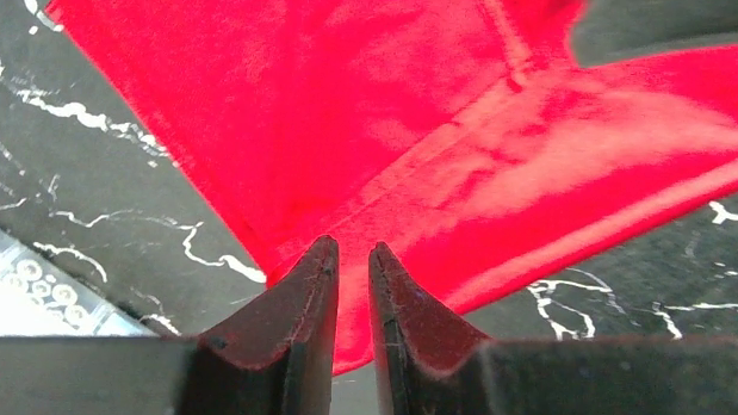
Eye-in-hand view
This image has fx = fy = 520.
[request] what's the side-to-side gap from the fingers to the cloth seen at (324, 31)
[reply] That's 12 millimetres left.
[request] How much reach is still needed along the approach axis to get level with the cloth?
[reply] 100 millimetres forward.
